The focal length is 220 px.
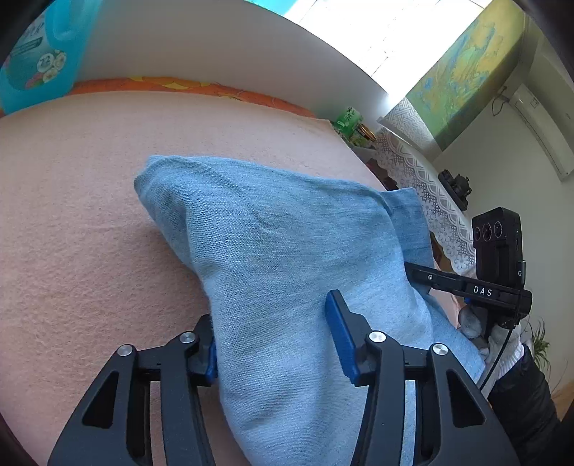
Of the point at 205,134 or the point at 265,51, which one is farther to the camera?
the point at 265,51

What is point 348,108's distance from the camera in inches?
20.97

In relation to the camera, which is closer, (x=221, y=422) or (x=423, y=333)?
(x=221, y=422)

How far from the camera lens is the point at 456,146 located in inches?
55.11

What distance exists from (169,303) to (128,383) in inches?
2.63

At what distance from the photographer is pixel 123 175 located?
0.14 meters

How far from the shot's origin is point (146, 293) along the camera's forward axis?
106mm

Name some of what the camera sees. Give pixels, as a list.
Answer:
- pink towel-covered table (89, 179)
- lace-covered shelf (423, 179)

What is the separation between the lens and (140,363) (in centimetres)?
6.0

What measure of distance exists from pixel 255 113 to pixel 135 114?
19.9 cm

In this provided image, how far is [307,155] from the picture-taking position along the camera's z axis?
0.32 meters

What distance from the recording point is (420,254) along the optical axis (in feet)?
0.66

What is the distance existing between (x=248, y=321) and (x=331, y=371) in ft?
0.18

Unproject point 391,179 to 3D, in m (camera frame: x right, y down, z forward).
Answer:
(0.452, -0.250, 0.817)

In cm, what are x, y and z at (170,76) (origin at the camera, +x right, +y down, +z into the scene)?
(-19.7, -28.4, 27.1)

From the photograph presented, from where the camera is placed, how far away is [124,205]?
0.12 metres

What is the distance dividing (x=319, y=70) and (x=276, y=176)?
1.536 ft

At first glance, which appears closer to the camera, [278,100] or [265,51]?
[265,51]
